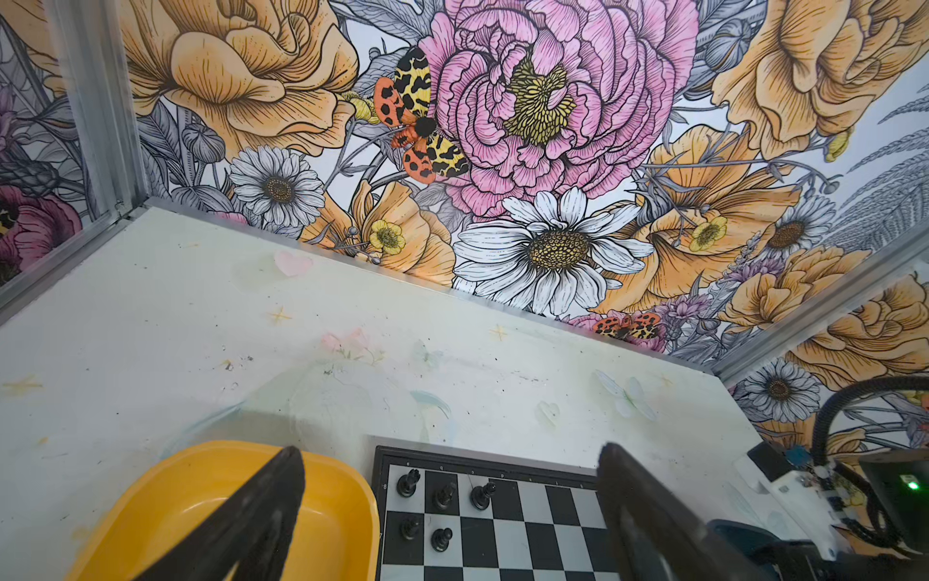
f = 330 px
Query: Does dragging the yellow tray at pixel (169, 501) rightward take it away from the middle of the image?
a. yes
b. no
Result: b
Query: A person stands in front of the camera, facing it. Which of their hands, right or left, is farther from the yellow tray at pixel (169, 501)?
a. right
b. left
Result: b
